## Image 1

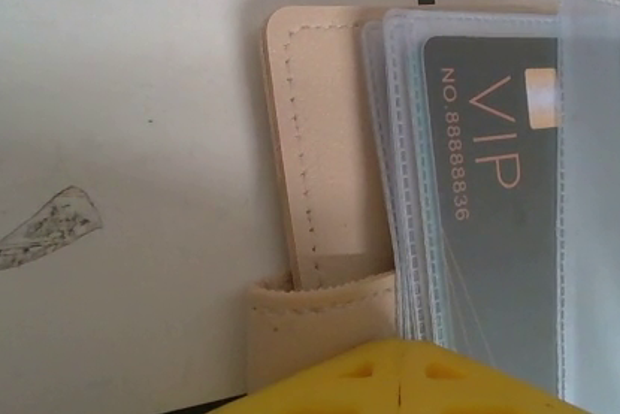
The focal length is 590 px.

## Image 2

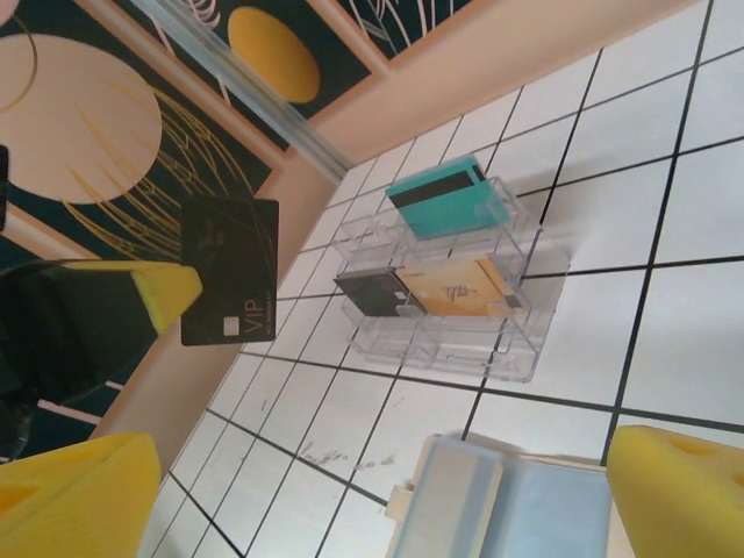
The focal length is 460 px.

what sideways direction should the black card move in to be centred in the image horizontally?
right
